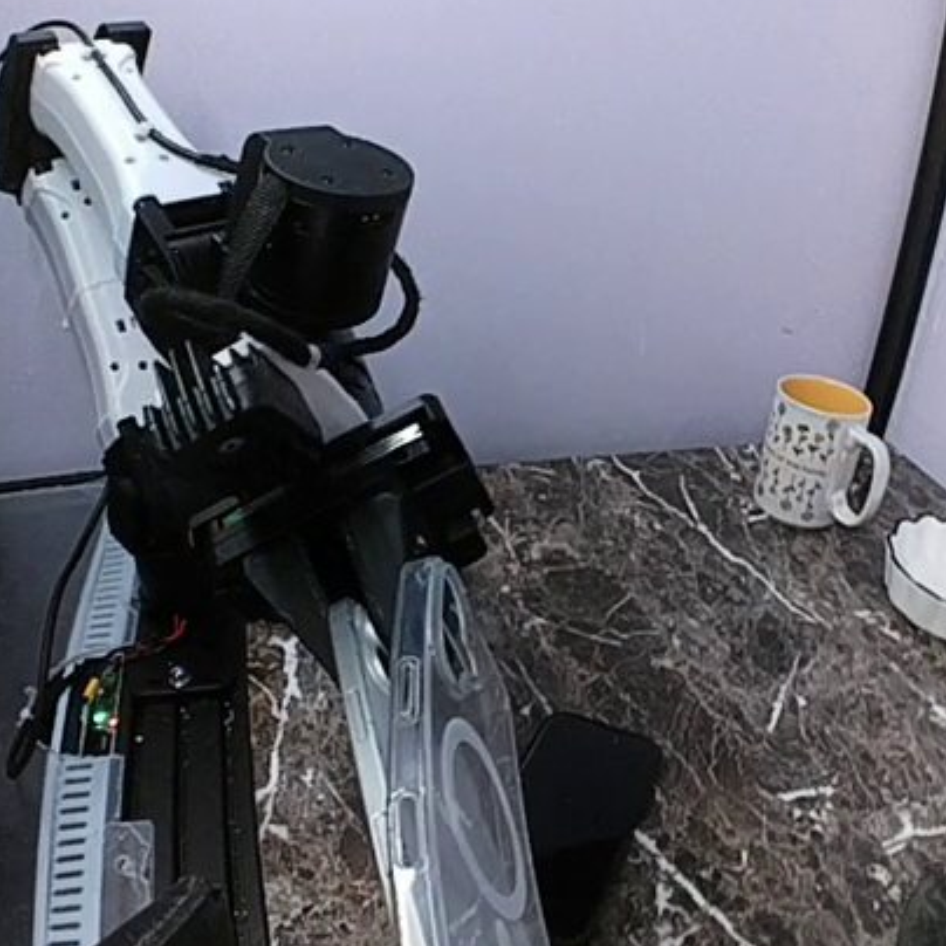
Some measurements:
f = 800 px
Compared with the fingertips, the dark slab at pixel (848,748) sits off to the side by 18.2 centimetres to the right.
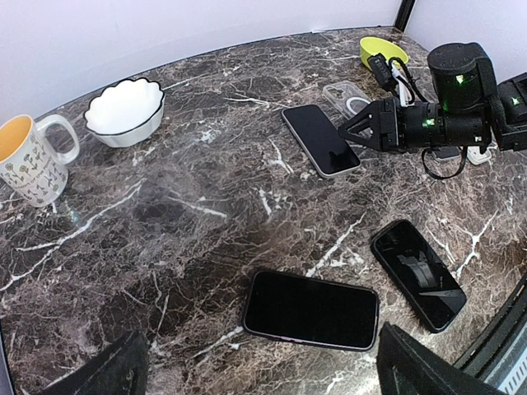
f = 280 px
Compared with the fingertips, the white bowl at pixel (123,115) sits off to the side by 22.8 centimetres to the left.
